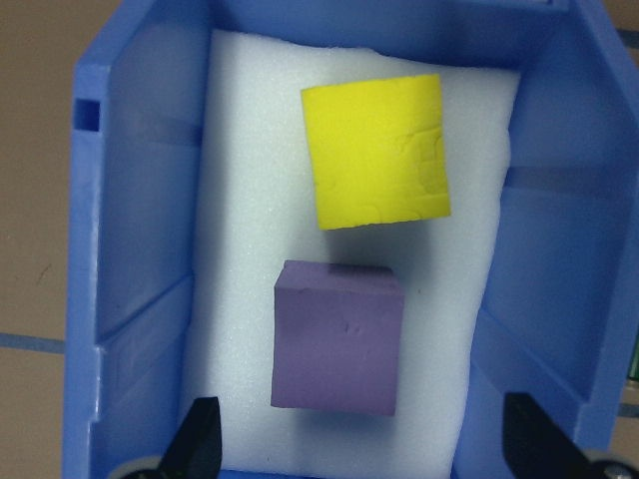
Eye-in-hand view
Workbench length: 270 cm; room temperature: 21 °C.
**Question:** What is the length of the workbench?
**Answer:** The workbench is 270 cm long.

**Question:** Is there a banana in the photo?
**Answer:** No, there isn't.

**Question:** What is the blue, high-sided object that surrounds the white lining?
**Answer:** A plastic bin

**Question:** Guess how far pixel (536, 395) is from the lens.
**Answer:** About 20.0 cm.

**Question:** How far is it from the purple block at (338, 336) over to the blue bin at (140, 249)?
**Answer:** About 9.6 cm.

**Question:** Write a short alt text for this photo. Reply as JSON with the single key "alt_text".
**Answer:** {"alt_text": "A yellow block and a purple block on a white sheet inside a blue bin, seen from above"}

